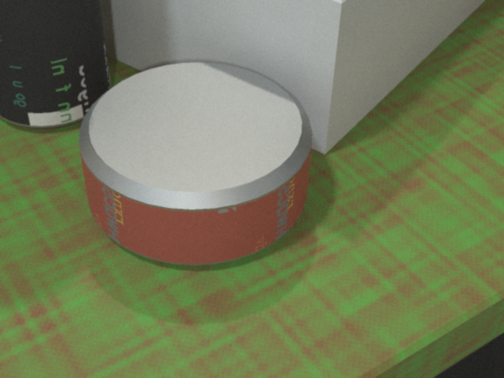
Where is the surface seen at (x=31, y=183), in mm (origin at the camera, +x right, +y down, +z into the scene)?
(-87, -2, 313)

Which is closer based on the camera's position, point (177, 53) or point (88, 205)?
point (88, 205)

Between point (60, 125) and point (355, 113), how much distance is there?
125 mm

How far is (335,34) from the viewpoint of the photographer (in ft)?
0.958

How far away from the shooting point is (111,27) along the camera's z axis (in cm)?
36.8

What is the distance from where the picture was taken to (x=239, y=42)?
0.324 m

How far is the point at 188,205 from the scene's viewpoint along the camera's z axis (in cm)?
26.0

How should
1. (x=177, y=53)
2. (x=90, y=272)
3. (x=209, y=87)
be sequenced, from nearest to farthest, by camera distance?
(x=90, y=272)
(x=209, y=87)
(x=177, y=53)

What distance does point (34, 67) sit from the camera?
31.3 cm

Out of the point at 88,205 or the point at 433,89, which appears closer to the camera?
the point at 88,205

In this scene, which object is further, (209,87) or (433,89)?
(433,89)

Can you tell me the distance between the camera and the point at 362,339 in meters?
0.260

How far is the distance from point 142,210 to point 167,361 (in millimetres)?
50

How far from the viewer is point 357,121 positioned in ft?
1.132

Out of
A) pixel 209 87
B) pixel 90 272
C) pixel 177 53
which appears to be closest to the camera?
pixel 90 272

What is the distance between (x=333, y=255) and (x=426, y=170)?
0.064m

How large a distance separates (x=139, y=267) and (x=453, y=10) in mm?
212

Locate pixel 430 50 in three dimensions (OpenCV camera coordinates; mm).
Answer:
(87, -68, 388)

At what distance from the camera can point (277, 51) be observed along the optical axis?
0.314 metres

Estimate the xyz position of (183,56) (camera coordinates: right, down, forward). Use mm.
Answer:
(-30, -58, 349)

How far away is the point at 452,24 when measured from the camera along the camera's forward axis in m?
0.401

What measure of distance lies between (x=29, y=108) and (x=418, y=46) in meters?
0.178

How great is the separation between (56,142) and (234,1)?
3.73 inches
